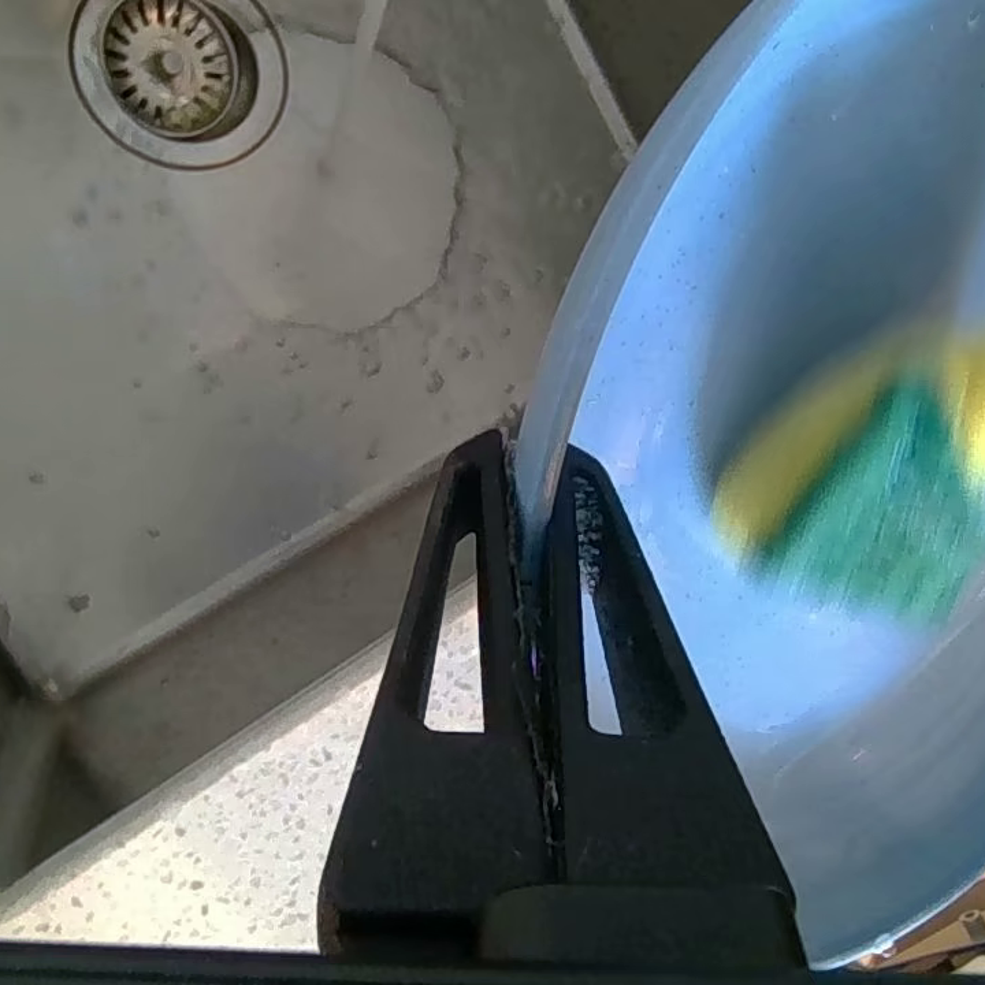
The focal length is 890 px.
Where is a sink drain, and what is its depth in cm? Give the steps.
Pixel: (177, 59)
Opposite edges: (77, 84), (286, 84)
Size in pixels = 286 - 77 = 209 px
Physical size ≈ 11.5 cm
Distance = focal length * physical size / size in pixels = 890 * 11.5 / 209 = 49.0 cm
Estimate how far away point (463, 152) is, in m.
0.549
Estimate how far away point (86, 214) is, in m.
0.479
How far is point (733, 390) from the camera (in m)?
0.168
